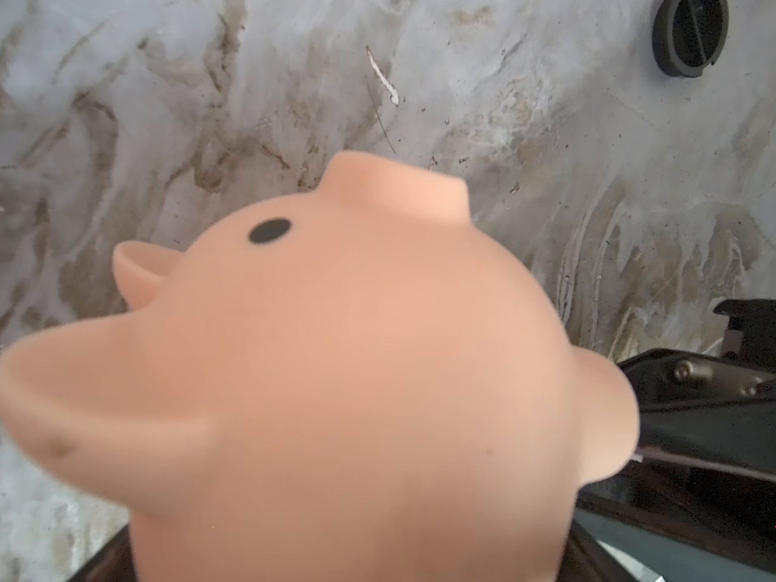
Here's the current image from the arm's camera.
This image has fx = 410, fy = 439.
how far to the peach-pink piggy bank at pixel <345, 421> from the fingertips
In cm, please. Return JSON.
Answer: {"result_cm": 5.2}
